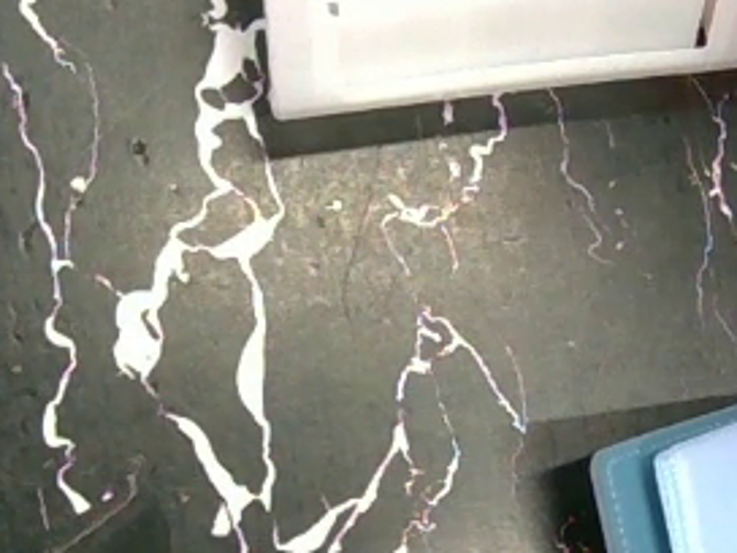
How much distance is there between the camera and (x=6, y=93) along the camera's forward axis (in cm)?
29.3

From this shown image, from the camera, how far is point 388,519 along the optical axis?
0.29 metres

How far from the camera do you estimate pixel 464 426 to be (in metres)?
0.30

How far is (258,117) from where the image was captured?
0.30 meters

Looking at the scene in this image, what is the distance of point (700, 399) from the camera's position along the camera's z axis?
0.31 metres

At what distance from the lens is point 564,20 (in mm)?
271

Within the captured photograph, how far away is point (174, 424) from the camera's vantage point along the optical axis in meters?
0.29

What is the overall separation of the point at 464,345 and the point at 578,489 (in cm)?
4.8

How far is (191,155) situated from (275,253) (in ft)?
0.10

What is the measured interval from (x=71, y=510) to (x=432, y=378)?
92 millimetres

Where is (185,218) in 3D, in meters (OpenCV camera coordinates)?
(-0.043, -0.014, 0.296)

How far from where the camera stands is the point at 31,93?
294mm

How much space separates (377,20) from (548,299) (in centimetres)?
8.8

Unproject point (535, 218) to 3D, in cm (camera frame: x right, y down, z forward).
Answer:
(4.4, -1.5, 30.8)

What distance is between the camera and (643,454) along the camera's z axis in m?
0.27

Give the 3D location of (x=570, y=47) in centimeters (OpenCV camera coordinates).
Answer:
(4.8, -5.3, 27.7)

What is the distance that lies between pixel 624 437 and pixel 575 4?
112 millimetres
